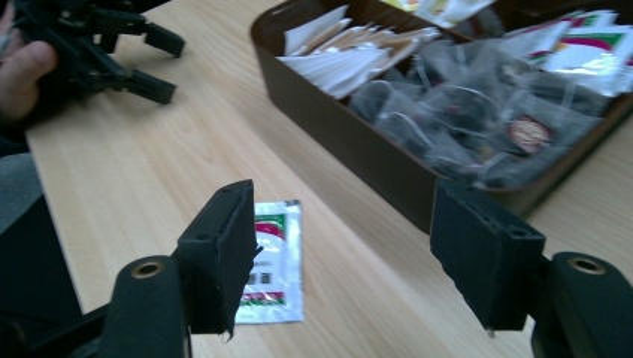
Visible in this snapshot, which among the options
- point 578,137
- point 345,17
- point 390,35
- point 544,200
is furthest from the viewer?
point 345,17

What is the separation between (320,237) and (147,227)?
13.0 cm

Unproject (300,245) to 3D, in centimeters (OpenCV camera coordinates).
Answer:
(-1.0, 4.5, 21.8)

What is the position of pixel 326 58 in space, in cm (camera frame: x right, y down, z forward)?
(0.8, -9.2, 24.8)

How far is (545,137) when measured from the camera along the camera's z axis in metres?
0.19

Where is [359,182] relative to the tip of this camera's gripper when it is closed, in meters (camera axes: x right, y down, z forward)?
(0.023, -0.004, 0.130)

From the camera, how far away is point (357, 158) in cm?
22.6

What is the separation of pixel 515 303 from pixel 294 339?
141 mm

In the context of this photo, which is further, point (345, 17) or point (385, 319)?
point (345, 17)

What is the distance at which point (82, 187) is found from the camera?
27.1 centimetres

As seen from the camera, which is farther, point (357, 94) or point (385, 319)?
point (357, 94)

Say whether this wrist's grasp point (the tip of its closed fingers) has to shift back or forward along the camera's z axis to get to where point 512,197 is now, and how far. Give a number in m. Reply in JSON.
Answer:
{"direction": "forward", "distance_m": 0.046}

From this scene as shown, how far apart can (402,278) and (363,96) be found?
0.390 ft

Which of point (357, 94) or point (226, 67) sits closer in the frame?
point (357, 94)

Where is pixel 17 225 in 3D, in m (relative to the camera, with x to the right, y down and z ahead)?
(-0.324, 0.051, 0.349)

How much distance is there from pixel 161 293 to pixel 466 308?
17.7cm

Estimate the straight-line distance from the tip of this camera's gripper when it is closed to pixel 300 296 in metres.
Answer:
0.11

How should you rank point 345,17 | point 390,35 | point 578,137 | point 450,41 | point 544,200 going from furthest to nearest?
1. point 345,17
2. point 390,35
3. point 450,41
4. point 544,200
5. point 578,137

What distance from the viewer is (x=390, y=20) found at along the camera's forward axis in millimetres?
293

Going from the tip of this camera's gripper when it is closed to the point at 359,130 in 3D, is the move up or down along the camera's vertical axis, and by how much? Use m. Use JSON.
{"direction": "up", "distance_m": 0.036}

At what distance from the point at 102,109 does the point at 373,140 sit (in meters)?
0.29

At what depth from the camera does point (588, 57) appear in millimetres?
225

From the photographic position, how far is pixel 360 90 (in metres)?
0.22

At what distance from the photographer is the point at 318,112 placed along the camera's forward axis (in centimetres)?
23.3

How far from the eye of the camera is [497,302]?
72 mm

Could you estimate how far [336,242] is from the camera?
8.50 inches

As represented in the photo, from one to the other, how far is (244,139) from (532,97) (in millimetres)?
215
